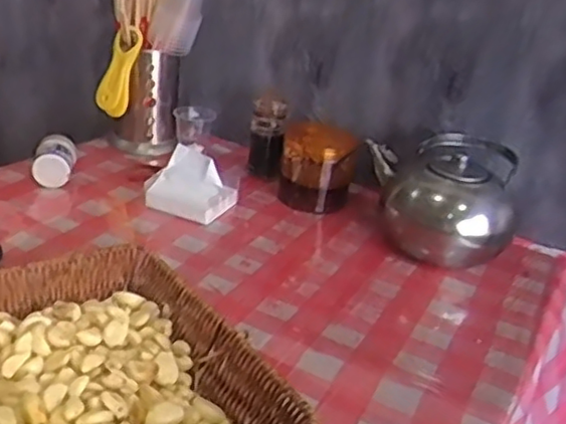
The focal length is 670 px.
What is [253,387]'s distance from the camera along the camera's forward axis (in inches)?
20.01

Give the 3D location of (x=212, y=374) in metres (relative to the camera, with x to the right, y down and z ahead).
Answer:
(-0.058, 0.134, 0.548)

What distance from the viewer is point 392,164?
0.918m

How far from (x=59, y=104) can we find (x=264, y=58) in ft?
1.655

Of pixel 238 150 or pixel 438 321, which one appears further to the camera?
pixel 238 150

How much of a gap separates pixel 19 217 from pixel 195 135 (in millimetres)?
324

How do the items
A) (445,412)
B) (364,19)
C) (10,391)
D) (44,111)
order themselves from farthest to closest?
(44,111) > (364,19) > (445,412) > (10,391)

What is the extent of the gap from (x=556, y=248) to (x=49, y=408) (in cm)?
73.6

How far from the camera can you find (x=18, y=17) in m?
1.327

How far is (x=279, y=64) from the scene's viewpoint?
1.046 m

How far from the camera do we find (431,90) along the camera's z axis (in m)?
0.966

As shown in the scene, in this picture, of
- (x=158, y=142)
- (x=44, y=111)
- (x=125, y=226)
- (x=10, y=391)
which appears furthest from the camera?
(x=44, y=111)

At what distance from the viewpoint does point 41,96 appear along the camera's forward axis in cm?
135.3

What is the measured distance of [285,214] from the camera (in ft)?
3.073

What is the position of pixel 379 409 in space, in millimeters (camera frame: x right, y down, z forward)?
(86, 177, 598)

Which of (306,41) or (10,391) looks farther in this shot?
(306,41)

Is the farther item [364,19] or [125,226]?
[364,19]

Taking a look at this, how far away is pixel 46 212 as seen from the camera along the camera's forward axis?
85.3 cm

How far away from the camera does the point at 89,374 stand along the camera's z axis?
51.3 centimetres

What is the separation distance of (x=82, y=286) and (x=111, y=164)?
0.412m

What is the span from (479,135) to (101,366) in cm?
65.1

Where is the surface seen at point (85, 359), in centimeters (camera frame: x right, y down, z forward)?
(-15.7, 11.7, 52.5)

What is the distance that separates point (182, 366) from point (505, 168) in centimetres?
55.0
